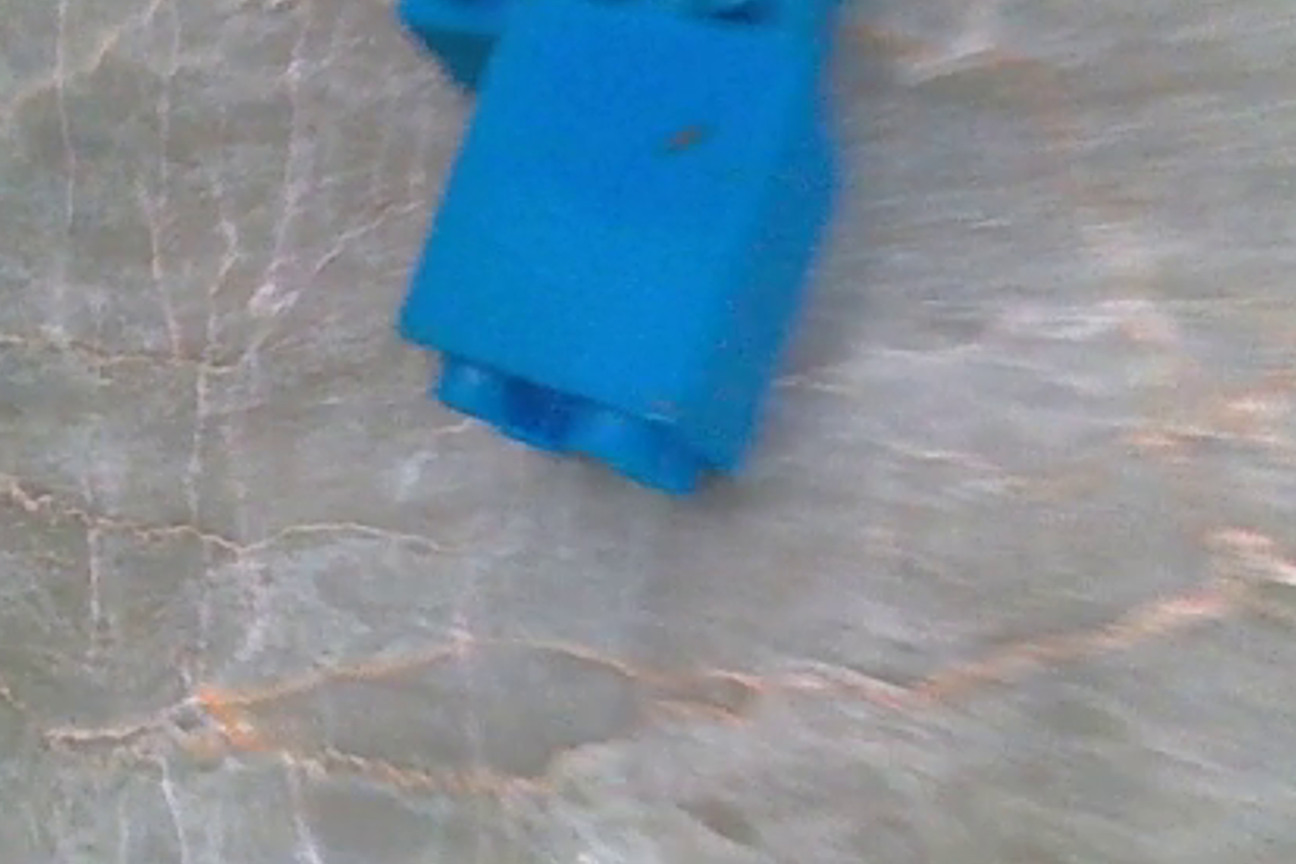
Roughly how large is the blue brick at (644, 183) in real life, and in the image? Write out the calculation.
Physical size ≈ 4.5 cm
Edge pixels: (554, 448), (699, 22)
Size in pixels = sqrt((699 - 554)^2 + (448 - 22)^2) = 450 px
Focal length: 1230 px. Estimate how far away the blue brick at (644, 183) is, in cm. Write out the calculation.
Depth = focal length * physical size / size in pixels = 1230 * 4.5 / 450 = 12.3 cm
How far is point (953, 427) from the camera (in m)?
0.138
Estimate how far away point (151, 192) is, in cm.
17.2
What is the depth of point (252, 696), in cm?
15.9
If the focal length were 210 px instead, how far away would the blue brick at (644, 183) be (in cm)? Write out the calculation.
Depth = focal length * physical size / size in pixels = 210 * 4.5 / 450 = 2.1 cm
